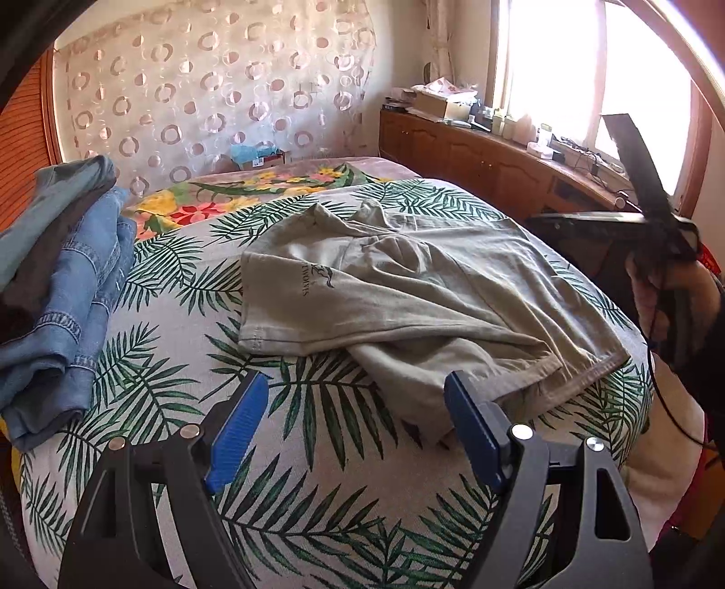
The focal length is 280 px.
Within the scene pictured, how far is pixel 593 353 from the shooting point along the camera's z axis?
18.0 cm

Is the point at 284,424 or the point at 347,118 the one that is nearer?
the point at 284,424

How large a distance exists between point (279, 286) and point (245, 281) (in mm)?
37

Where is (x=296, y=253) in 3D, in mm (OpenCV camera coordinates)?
(-55, -48, 255)

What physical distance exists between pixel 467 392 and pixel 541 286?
21.7cm

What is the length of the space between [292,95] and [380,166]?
928 mm

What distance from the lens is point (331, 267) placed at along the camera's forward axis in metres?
0.216

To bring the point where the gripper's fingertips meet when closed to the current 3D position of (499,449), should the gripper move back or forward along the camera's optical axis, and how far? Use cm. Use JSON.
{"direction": "back", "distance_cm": 6.7}

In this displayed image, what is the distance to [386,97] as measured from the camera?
1702 millimetres

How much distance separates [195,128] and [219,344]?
1.876 metres

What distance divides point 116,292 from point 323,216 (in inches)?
9.27

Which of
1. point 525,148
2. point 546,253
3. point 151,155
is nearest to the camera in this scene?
point 546,253

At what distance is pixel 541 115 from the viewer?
1064 mm

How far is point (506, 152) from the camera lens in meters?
1.083

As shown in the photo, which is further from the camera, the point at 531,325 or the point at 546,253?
the point at 546,253

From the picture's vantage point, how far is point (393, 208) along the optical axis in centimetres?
35.5

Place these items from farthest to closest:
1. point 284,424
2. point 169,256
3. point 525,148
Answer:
1. point 525,148
2. point 169,256
3. point 284,424

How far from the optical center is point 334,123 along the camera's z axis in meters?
1.687

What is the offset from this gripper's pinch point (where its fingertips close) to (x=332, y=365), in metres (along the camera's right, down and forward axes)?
(-0.015, 0.005, 0.051)

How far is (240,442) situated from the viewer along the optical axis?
0.080 m

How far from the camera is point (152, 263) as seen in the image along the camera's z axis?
26.1 centimetres

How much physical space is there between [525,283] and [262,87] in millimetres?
1943

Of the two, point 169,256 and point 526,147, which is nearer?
point 169,256

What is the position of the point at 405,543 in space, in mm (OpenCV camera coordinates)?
(25, 120, 102)

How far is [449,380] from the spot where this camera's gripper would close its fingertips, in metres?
0.046

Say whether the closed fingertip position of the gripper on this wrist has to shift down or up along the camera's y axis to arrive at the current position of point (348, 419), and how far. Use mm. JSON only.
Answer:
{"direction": "down", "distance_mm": 32}

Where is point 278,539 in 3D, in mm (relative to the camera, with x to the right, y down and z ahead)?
(-38, 118, 100)
